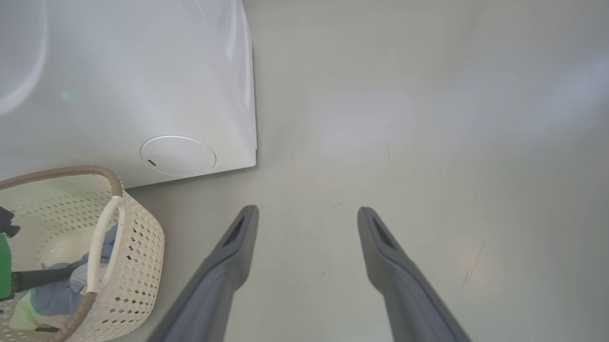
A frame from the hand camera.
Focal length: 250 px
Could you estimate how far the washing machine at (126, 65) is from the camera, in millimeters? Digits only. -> 246
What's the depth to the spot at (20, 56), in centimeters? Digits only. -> 23.2
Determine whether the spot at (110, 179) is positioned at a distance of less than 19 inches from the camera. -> yes
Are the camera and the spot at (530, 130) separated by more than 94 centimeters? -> no
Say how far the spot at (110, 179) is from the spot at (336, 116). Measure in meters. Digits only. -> 0.381
